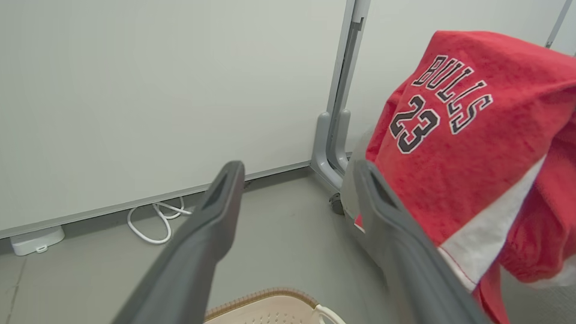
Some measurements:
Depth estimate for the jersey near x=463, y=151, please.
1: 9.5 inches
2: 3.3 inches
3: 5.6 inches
3
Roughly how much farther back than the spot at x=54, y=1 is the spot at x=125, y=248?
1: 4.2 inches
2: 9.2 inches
2
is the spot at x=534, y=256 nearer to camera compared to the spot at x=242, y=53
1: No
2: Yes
2
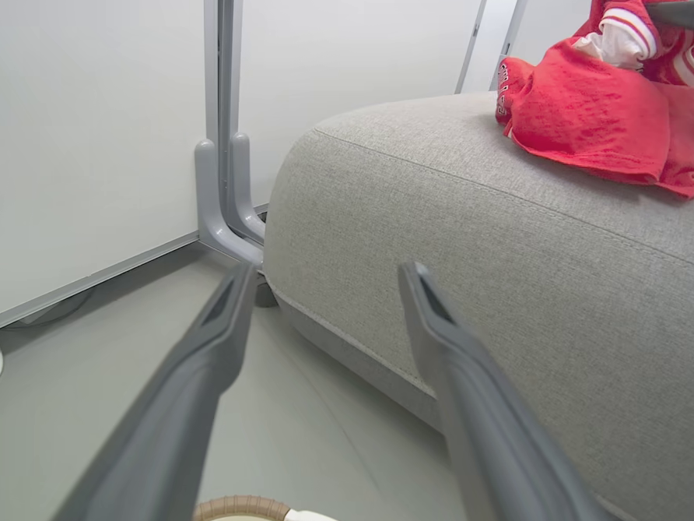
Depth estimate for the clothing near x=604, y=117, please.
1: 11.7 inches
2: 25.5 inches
1
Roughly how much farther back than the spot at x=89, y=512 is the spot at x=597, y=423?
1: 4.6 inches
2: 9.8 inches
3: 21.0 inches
2
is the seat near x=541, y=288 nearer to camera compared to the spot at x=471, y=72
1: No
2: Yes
2
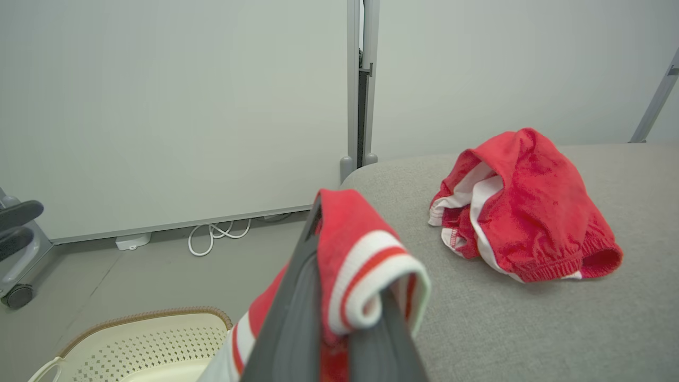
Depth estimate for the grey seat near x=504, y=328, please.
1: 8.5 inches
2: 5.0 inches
1
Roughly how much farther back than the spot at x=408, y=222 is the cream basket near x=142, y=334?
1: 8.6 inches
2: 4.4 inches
2
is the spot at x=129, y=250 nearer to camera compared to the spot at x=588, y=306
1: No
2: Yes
1
